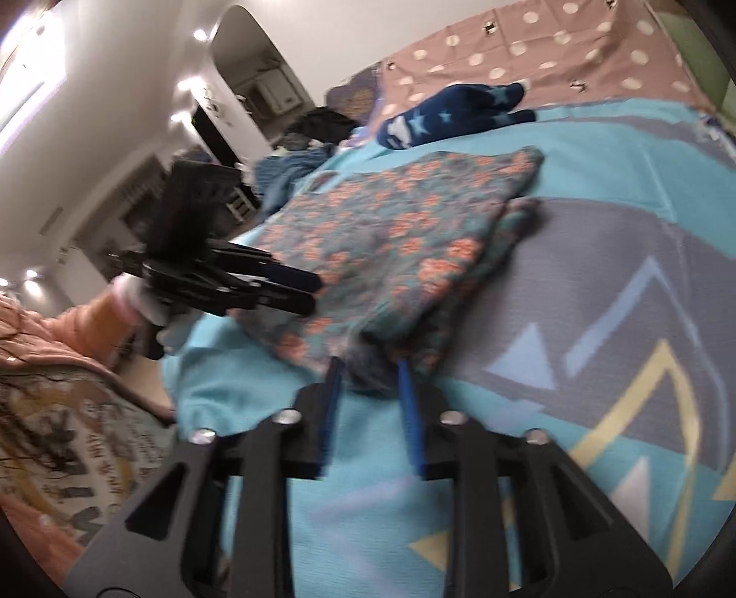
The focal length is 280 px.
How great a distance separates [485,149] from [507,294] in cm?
26.2

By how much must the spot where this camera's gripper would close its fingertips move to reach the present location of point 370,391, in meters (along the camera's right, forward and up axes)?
(0.000, 0.018, -0.018)

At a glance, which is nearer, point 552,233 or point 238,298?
point 552,233

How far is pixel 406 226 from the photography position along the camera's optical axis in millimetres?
242

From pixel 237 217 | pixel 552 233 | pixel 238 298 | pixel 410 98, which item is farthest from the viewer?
pixel 237 217

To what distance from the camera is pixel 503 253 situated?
167 mm

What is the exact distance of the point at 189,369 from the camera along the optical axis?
251 millimetres

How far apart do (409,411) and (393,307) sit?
0.199 feet

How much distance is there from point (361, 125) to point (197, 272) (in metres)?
1.41

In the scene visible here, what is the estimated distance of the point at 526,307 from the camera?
0.14m

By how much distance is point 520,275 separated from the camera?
0.15 metres

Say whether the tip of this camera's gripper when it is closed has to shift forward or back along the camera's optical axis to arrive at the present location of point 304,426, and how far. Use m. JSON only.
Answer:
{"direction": "back", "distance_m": 0.051}

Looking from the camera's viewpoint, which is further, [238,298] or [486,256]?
[238,298]

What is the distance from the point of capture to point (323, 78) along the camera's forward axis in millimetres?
1618

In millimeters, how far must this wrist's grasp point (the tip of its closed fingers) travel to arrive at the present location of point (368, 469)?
50

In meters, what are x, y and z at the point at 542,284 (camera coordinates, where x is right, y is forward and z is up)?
(0.099, 0.139, 0.004)

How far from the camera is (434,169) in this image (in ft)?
1.00

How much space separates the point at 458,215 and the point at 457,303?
80mm

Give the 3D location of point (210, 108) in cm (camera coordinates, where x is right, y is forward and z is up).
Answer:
(-205.6, 267.7, 238.3)

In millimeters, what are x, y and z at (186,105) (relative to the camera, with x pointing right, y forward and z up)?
(-2644, 2784, 2694)

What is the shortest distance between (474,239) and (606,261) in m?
0.09

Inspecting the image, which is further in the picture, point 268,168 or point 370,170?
point 268,168

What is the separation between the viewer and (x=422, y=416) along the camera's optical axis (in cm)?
8.2

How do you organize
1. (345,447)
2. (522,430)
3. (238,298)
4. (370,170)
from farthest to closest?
1. (370,170)
2. (238,298)
3. (345,447)
4. (522,430)

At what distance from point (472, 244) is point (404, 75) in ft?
4.60

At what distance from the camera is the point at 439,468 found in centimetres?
6.5

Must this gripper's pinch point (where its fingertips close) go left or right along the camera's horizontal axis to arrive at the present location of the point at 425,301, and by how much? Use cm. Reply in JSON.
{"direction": "right", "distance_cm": 2.7}
